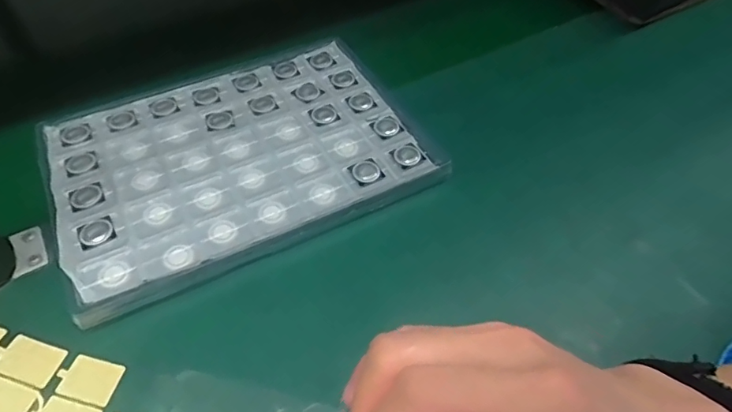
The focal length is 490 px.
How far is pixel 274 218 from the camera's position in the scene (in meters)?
0.398

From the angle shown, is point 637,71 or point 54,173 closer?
point 54,173

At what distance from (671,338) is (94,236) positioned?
45.3cm

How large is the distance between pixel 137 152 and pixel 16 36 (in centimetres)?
97.6

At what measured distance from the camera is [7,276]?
1.182ft

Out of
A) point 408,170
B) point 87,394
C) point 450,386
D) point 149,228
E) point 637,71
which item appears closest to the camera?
point 450,386

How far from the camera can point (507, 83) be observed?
0.601 metres

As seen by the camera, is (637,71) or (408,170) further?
(637,71)

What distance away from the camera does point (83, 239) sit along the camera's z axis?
37.7 centimetres

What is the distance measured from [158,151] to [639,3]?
1.908ft

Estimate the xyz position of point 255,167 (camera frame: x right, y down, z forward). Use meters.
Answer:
(-0.098, -0.034, 0.433)

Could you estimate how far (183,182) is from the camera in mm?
416

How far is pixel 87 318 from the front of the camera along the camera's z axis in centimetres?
33.6

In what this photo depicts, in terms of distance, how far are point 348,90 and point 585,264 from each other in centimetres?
27.9

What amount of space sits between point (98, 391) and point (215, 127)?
24.4 centimetres

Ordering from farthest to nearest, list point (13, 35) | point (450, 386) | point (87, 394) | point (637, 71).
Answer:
point (13, 35), point (637, 71), point (87, 394), point (450, 386)

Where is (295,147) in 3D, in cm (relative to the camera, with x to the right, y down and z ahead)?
(-6.5, -5.4, 44.7)

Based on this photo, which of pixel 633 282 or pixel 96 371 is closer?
pixel 96 371

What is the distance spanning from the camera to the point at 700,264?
1.393 ft

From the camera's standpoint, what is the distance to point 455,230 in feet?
1.380

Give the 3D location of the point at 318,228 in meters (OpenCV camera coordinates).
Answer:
(-0.039, 0.019, 0.402)

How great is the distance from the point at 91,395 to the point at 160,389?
4.3 centimetres

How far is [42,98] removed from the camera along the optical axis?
1229 mm
